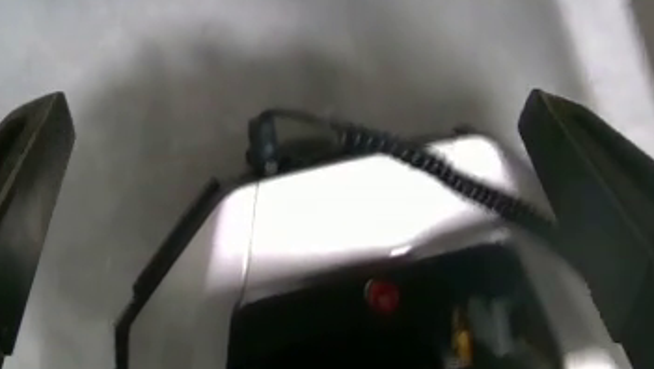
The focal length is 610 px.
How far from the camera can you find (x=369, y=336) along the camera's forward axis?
52.7cm

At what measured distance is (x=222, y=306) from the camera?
48.6 centimetres

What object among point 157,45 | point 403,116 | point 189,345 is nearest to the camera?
point 189,345

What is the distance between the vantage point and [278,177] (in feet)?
1.601

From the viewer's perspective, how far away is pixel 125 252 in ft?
2.241

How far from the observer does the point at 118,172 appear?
0.668m

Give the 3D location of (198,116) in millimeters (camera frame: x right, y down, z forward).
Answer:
(-150, -78, 687)

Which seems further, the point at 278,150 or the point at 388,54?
the point at 388,54

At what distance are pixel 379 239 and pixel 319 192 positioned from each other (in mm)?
66

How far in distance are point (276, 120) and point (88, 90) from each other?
0.844 feet

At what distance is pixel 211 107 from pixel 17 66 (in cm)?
21.9

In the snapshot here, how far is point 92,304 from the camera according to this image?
67.9cm

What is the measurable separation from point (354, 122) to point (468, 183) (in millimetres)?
243

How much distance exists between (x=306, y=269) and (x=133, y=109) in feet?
0.982

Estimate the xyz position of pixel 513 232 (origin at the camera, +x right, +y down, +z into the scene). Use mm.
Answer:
(159, 41, 552)

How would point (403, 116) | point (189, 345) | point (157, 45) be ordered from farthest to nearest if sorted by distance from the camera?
point (403, 116) → point (157, 45) → point (189, 345)

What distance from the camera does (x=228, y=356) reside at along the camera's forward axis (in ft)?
1.629

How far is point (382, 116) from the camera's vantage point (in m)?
0.751

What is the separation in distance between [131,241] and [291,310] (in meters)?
0.267

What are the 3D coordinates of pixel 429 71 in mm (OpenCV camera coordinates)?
(123, -139, 759)

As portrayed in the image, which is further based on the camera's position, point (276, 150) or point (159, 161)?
point (159, 161)

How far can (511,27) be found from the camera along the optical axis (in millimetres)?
783

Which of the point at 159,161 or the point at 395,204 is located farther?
the point at 159,161
